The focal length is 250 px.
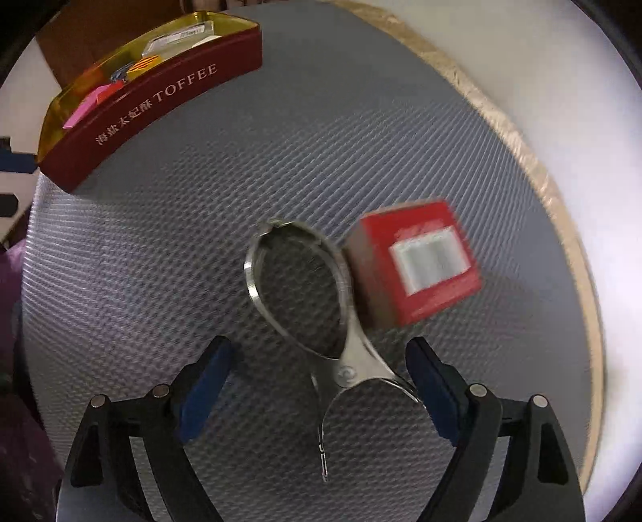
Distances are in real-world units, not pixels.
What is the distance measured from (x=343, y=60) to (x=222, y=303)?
0.273 metres

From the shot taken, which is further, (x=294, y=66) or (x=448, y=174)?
(x=294, y=66)

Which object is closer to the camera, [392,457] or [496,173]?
[392,457]

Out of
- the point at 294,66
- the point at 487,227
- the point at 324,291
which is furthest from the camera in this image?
the point at 294,66

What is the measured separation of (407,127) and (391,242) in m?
0.142

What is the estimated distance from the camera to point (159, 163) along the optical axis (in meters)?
0.147

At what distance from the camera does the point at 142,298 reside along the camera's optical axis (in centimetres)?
12.0

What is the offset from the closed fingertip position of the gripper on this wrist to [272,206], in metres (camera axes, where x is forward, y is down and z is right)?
(0.012, -0.073, -0.029)

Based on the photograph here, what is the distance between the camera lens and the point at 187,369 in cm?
8.2

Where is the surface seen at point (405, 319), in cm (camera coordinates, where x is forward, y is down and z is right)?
(8.4, 1.8, 3.1)

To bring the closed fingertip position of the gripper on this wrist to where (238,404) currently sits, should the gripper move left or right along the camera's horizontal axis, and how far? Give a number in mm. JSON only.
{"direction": "left", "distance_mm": 44}

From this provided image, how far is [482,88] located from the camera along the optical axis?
8.54 inches

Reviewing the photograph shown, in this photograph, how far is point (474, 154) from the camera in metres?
0.173

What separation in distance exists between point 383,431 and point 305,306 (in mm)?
82

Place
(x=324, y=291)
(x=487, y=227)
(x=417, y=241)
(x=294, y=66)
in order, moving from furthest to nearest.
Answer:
(x=294, y=66)
(x=487, y=227)
(x=324, y=291)
(x=417, y=241)

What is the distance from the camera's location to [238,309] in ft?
0.406

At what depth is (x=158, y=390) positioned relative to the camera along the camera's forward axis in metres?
0.068

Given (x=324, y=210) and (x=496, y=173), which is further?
(x=496, y=173)

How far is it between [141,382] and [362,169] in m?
0.194

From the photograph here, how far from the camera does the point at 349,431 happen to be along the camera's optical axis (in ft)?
0.359

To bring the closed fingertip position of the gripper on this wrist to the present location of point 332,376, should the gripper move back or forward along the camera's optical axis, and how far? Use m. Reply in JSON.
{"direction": "back", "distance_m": 0.021}

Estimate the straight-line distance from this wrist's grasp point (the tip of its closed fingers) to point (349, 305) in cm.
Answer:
2.8

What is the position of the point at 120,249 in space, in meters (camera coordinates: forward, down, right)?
(0.127, -0.013, -0.135)

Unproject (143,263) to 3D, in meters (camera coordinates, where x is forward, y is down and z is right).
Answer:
(0.126, -0.004, -0.111)

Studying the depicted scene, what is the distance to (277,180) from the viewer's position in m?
0.147

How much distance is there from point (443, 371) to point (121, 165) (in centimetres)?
25.9

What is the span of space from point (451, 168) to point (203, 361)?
0.205 metres
